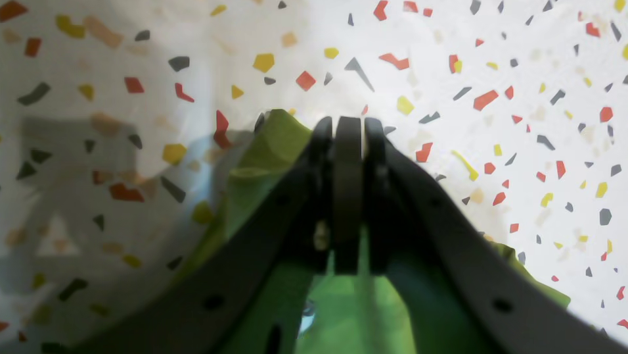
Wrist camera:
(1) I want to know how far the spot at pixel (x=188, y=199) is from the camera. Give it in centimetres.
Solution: 21.2
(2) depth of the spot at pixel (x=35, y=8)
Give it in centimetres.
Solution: 18.9
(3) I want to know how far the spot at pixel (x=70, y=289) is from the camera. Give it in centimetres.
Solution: 20.8
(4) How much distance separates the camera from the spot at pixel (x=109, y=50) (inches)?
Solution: 7.7
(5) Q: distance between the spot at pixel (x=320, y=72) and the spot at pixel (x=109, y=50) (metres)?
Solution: 0.109
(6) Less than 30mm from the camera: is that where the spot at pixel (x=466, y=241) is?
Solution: no
